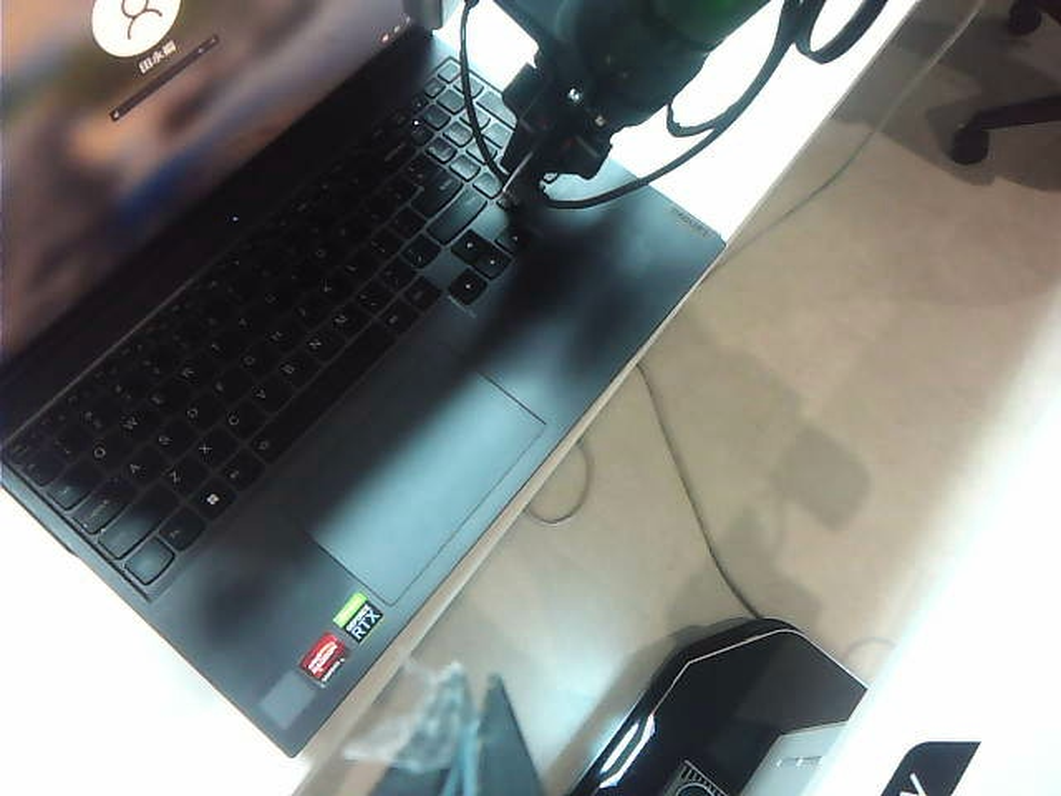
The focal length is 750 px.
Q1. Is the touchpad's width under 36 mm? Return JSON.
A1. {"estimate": false}

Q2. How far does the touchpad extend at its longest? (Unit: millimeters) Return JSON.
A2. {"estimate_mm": 118}

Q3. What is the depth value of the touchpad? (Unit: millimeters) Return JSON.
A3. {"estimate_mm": 388}

